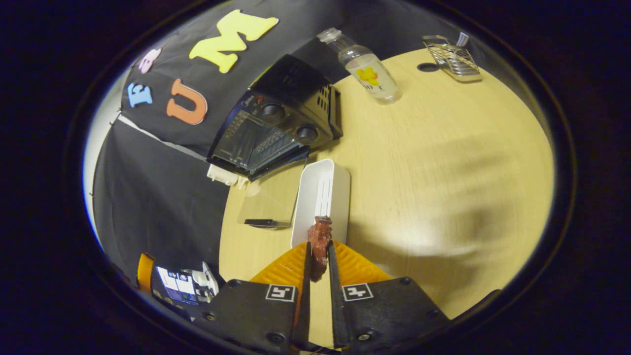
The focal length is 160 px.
<question>How much more remote from the camera is the black electric oven seen at <276, 125> than the point at <382, 225>?</question>
<answer>4.3cm farther.</answer>
<question>How much more remote from the camera is the point at <199, 234> than the white tray seen at <322, 196>?</question>
<answer>68.6cm farther.</answer>
<question>How much more remote from the camera is the point at <265, 252> than the point at <426, 140>?</question>
<answer>16.1cm farther.</answer>
<question>Report the depth value at the point at <330, 254>.</question>
<answer>The point at <330, 254> sits about 11.5cm away.</answer>
<question>am i right that the point at <318, 176> is further from camera than the point at <387, 276>
(Y/N)</question>
<answer>Y</answer>
<question>How far is the black electric oven seen at <276, 125> to the point at <265, 252>?</question>
<answer>approx 33.1cm</answer>
